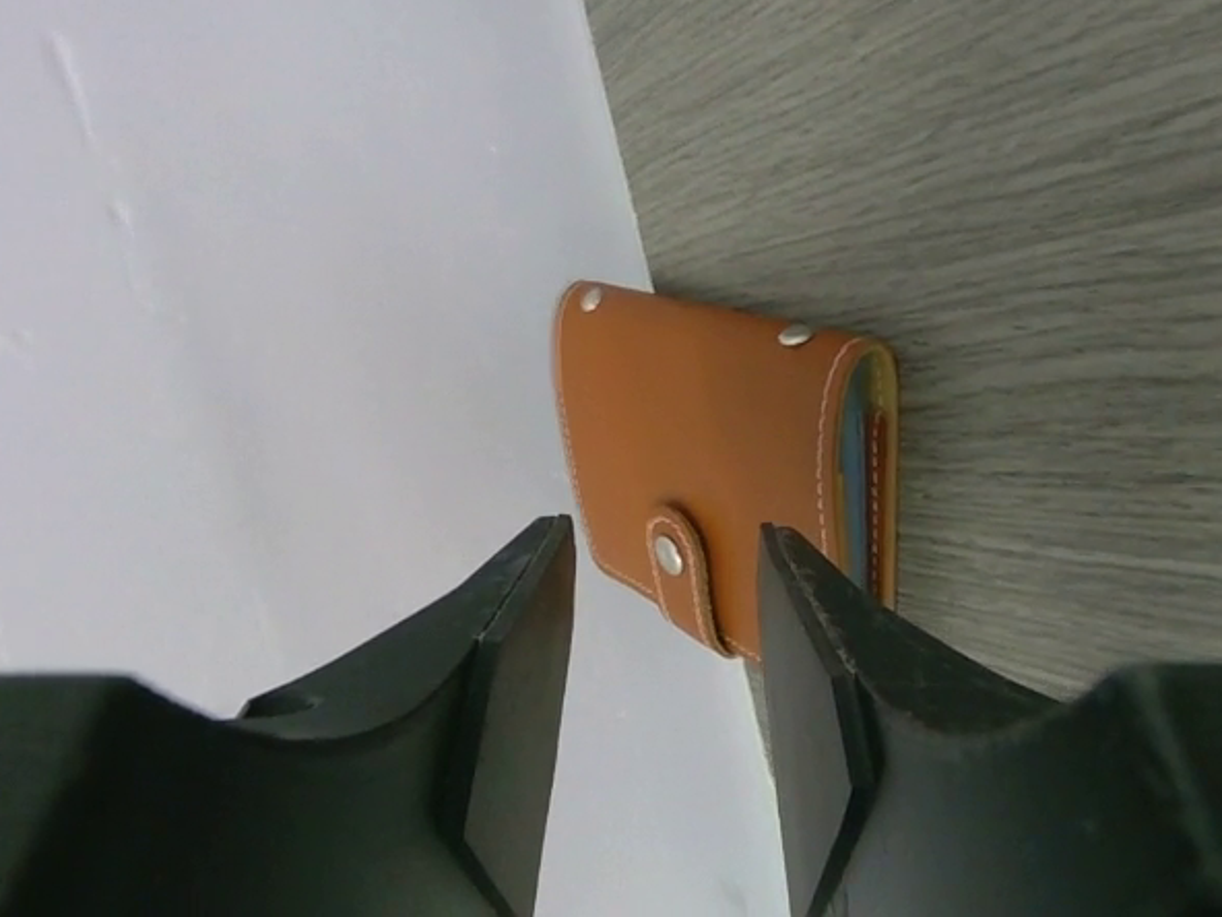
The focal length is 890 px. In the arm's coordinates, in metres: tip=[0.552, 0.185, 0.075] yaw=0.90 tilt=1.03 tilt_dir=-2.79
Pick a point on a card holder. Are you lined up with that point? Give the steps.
Card holder: pixel (725, 405)
Going straight down, the gripper lands at: (812, 480)
Gap right in the picture ≈ -0.027 m
Gap up in the picture ≈ 0.005 m
Picture right, in the arm's axes = (cos(yaw), sin(yaw)) = (cos(0.90), sin(0.90)) = (0.622, 0.783)
Picture up, in the arm's axes = (-sin(yaw), cos(yaw)) = (-0.783, 0.622)
Move = gap right · picture right + gap up · picture up = -0.027 · (0.622, 0.783) + 0.005 · (-0.783, 0.622) = (-0.021, -0.018) m
Target = tip + move = (0.552, 0.185) + (-0.021, -0.018) = (0.531, 0.167) m
Distance to move = √((-0.021)² + (-0.018)²) = 0.028 m
Lined up (within 0.02 m)? 0.028 ≥ 0.02, so no
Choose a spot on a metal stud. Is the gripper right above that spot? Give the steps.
Metal stud: pixel (669, 556)
Going straight down, the gripper lands at: (812, 480)
Gap right in the picture ≈ -0.041 m
Gap up in the picture ≈ -0.037 m
Picture right, in the arm's axes = (cos(yaw), sin(yaw)) = (cos(0.90), sin(0.90)) = (0.622, 0.783)
Picture up, in the arm's axes = (-sin(yaw), cos(yaw)) = (-0.783, 0.622)
Move = gap right · picture right + gap up · picture up = -0.041 · (0.622, 0.783) + (-0.037) · (-0.783, 0.622) = (0.003, -0.055) m
Target = tip + move = (0.552, 0.185) + (0.003, -0.055) = (0.555, 0.130) m
Distance to move = √(0.003² + (-0.055)²) = 0.055 m
Lined up (within 0.02 m)? 0.055 ≥ 0.02, so no
